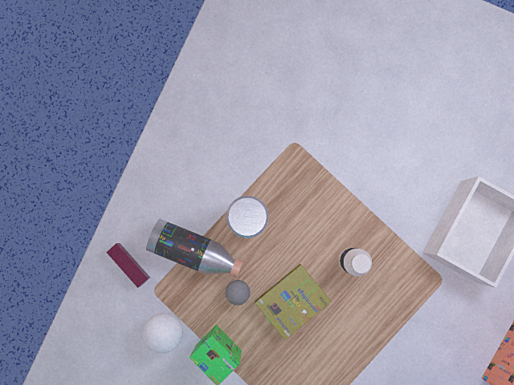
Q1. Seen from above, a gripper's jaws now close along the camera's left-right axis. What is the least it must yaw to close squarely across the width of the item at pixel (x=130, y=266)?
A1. 40°

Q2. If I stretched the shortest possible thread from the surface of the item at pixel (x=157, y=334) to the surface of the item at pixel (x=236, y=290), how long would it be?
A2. 8.7cm

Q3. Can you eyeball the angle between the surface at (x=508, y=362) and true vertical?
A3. 0°

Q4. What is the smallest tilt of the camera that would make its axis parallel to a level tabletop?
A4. 86°

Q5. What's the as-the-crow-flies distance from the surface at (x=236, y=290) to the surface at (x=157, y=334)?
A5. 14.6cm

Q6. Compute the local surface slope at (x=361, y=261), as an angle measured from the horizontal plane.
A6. 0°

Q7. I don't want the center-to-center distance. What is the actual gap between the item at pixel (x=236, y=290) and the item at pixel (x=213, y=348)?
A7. 4.7cm

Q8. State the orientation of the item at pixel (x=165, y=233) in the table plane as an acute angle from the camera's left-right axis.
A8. 22°

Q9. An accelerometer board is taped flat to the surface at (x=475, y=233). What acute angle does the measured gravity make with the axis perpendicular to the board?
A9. 0°

